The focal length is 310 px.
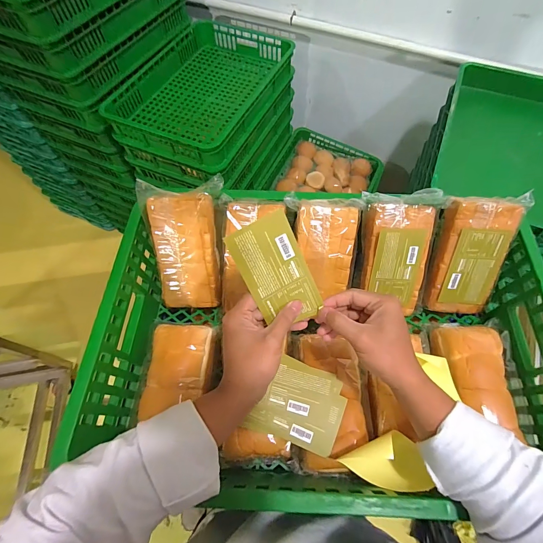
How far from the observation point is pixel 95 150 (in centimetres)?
115.9

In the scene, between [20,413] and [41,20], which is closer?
[41,20]

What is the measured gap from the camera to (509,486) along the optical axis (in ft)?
0.852

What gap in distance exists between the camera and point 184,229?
47.4 cm

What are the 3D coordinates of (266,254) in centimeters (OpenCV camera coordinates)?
(-0.5, -1.9, 34.1)

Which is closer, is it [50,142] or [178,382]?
[178,382]

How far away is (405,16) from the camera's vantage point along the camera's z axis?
106.1 cm

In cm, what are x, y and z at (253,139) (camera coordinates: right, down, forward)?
(-5.8, -45.0, 106.6)

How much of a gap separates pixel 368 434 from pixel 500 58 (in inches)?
51.57

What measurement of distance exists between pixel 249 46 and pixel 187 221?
3.617 feet

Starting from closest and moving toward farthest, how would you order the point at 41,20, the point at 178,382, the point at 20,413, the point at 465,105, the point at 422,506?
the point at 422,506 → the point at 178,382 → the point at 41,20 → the point at 465,105 → the point at 20,413

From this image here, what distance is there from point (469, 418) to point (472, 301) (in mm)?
265

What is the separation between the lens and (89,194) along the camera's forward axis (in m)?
1.569

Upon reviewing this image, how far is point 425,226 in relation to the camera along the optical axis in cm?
44.6

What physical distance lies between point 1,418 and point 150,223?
1512 millimetres

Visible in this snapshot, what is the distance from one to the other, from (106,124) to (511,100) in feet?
4.165

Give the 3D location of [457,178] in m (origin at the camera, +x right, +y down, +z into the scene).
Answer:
(0.665, -0.331, 1.077)

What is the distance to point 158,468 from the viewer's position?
0.948 ft

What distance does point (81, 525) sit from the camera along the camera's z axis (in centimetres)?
26.2

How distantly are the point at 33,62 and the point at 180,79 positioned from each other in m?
0.428

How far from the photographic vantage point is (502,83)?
921mm

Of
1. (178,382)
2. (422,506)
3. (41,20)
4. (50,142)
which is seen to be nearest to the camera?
(422,506)
